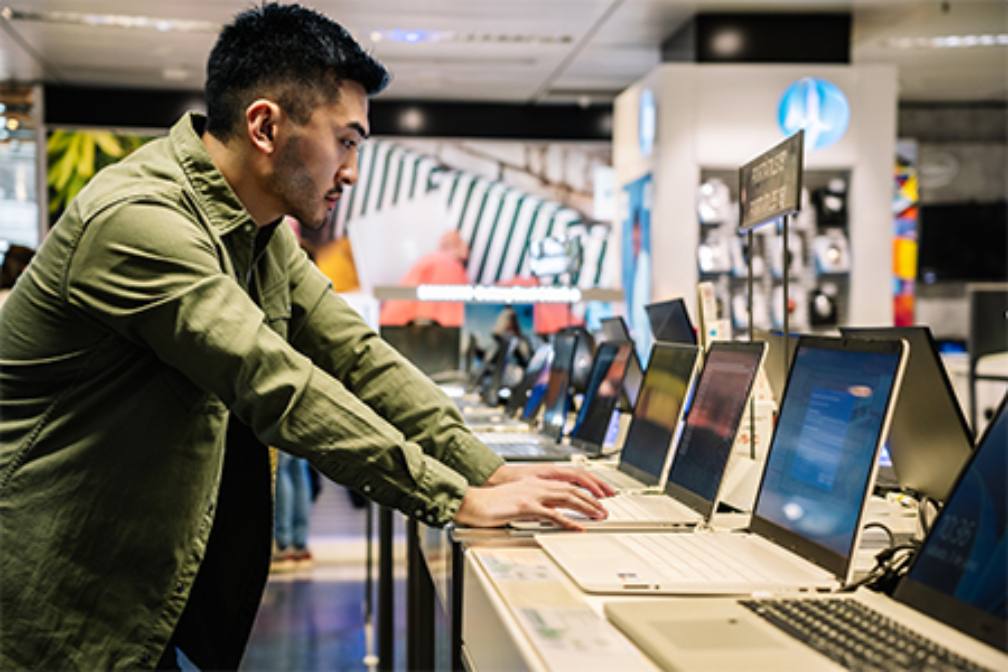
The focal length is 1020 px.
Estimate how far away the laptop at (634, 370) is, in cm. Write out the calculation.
Endpoints: (611, 316), (632, 409)
True size ~ 29.4 cm
Size in pixels = sqrt((632 - 611)**2 + (409 - 316)**2) = 95 px
Distance from the camera = focal length * true size / size in pixels = 1020 * 29.4 / 95 = 315.7 cm
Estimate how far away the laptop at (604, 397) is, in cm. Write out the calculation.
Endpoints: (620, 341), (583, 452)
True size ~ 31.7 cm
Size in pixels = sqrt((620 - 583)**2 + (452 - 341)**2) = 117 px
Distance from the camera = focal length * true size / size in pixels = 1020 * 31.7 / 117 = 276.4 cm
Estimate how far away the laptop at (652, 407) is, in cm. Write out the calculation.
Endpoints: (694, 345), (618, 491)
True size ~ 34.7 cm
Size in pixels = sqrt((694 - 618)**2 + (491 - 345)**2) = 165 px
Distance from the camera = focal length * true size / size in pixels = 1020 * 34.7 / 165 = 214.5 cm
